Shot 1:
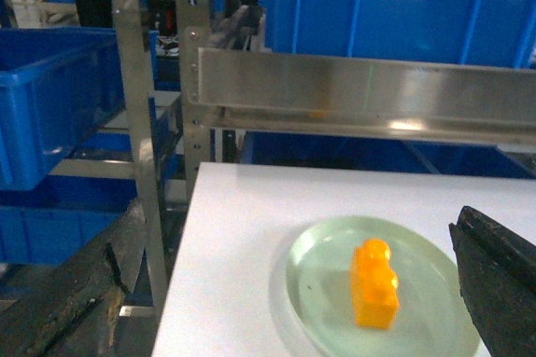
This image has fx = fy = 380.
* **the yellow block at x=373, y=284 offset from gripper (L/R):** Right: 9cm.
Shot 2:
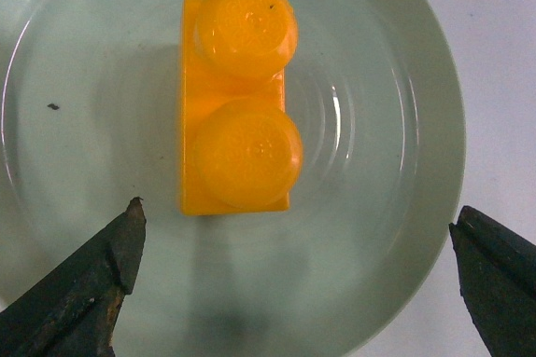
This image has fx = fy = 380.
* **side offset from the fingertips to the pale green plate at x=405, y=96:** Right: 5cm.
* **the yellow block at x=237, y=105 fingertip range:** 4cm.
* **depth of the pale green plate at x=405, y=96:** 16cm.
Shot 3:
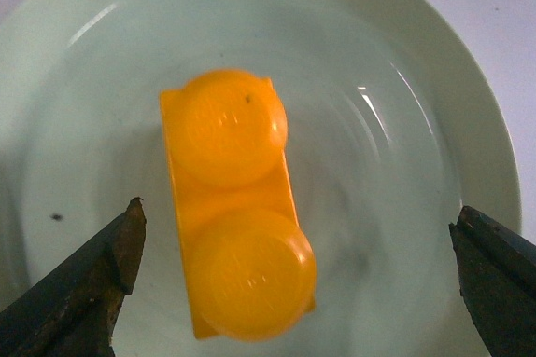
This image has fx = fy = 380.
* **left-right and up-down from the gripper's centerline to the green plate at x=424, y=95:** Right: 5cm and up: 1cm.
